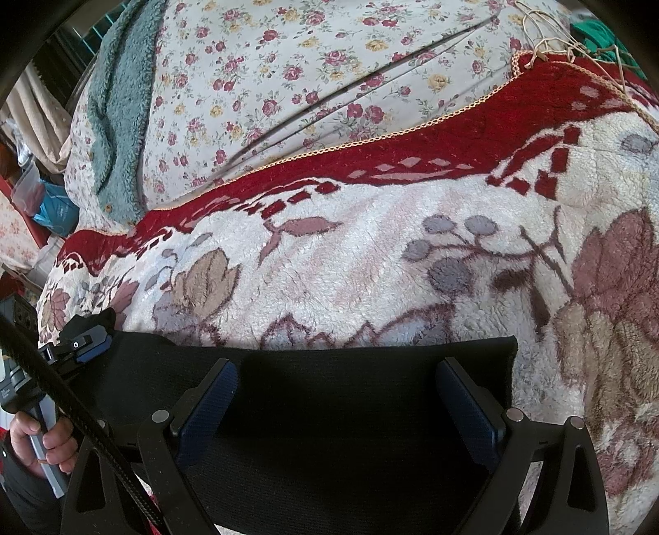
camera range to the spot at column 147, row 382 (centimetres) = 13.3
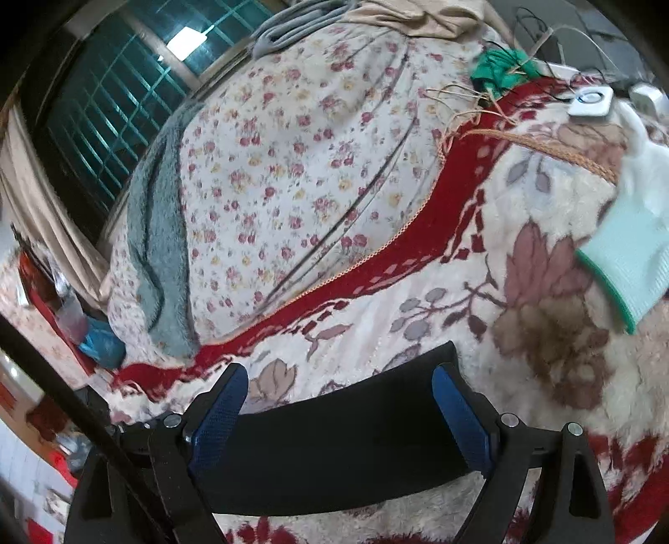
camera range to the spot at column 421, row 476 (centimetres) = 12.8
